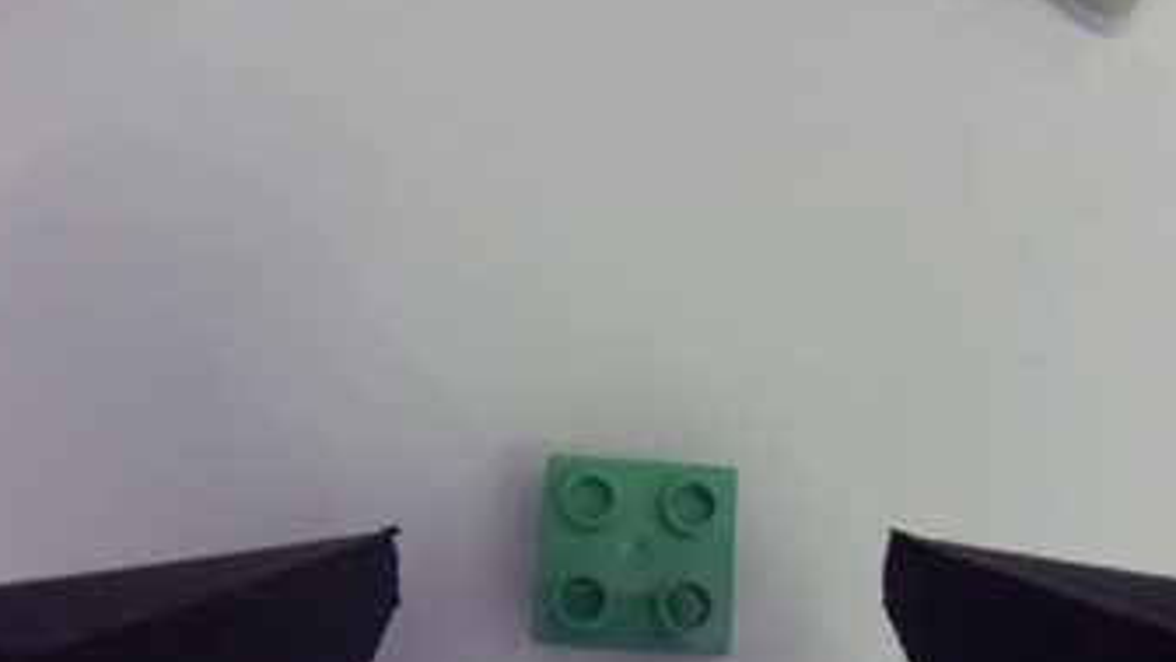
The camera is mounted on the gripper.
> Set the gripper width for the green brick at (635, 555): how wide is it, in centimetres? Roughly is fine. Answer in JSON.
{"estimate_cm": 3}
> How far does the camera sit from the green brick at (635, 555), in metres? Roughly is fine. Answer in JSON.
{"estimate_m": 0.12}
